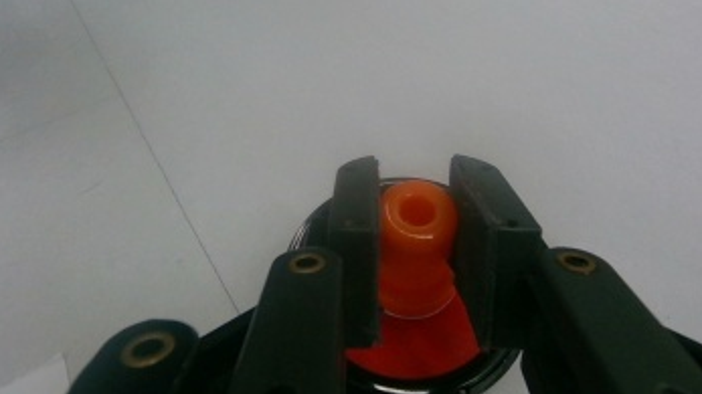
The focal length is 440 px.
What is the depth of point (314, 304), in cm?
6.2
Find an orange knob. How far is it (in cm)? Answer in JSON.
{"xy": [419, 213], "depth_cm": 9.7}
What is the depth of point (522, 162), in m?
0.16
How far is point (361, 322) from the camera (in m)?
0.08
